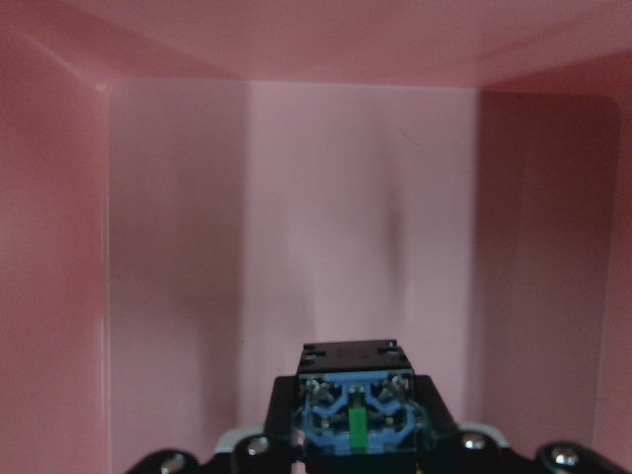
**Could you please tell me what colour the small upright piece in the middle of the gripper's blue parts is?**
Bright green

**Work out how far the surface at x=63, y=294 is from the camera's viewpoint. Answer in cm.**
The z-distance from the camera to the surface at x=63, y=294 is 17.2 cm.

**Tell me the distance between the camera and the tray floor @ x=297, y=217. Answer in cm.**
Seen from the camera, the tray floor @ x=297, y=217 lies at a depth of 19.6 cm.

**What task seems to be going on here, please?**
Possibly reaching into or inspecting a bin, though it's unclear

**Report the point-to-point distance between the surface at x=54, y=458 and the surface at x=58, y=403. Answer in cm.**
The segment joining the surface at x=54, y=458 and the surface at x=58, y=403 has a length of 2.0 cm.

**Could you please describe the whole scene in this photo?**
The camera looks into a pink, box-like container with a smooth, pale bottom and bands of shadow across it. The container appears to be empty. At the lower edge there is a black mechanical gripper with blue parts, a small green piece and shiny screws.

